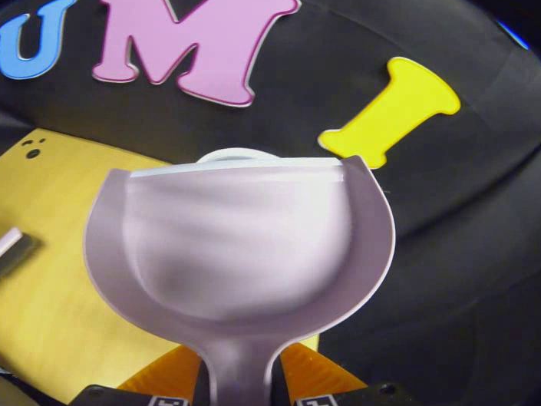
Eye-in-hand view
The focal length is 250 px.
[request] farther from camera: the lilac dustpan @ x=239, y=246 or the spot at x=159, y=87?
[reply] The spot at x=159, y=87 is deeper.
[request] Am I right that the spot at x=100, y=377 is closer to the camera than the spot at x=437, y=281, or not?
[reply] yes
[request] Tell me which of the spot at x=74, y=298 and the spot at x=164, y=273 sits nearer to the lens.
[reply] the spot at x=164, y=273
[request] Based on this photo, what's the distance between the lilac dustpan @ x=239, y=246 and the spot at x=164, y=273? Report lengths in centimetres.
[reply] 6.1 cm
